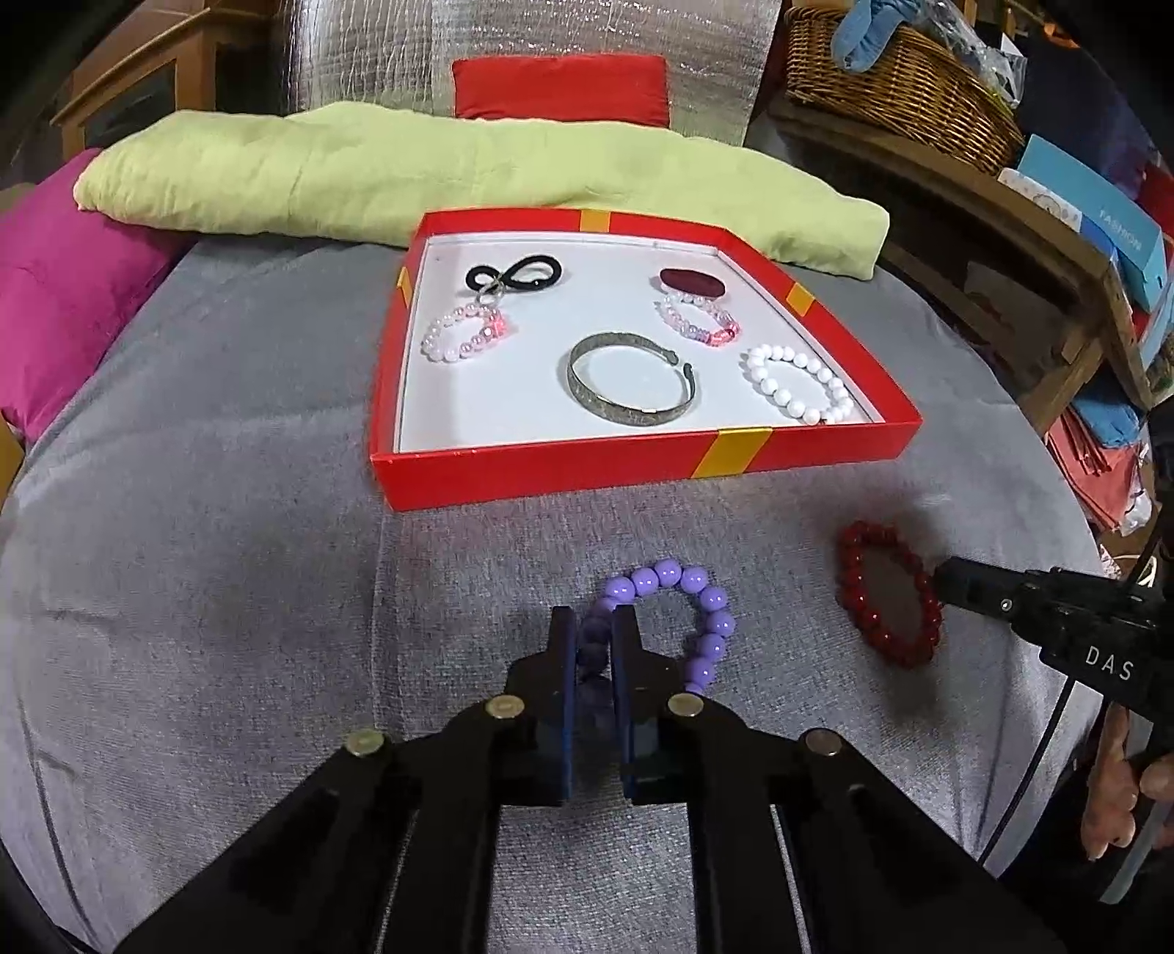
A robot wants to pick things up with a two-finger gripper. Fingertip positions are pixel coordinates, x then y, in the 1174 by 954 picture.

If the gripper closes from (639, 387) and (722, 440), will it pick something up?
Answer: Yes

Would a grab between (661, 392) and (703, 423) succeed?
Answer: Yes

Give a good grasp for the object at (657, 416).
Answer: [[641, 402], [661, 444]]

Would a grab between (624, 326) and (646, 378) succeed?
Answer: Yes

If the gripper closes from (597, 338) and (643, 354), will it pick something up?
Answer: No

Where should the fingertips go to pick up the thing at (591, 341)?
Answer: [[602, 325], [630, 371]]

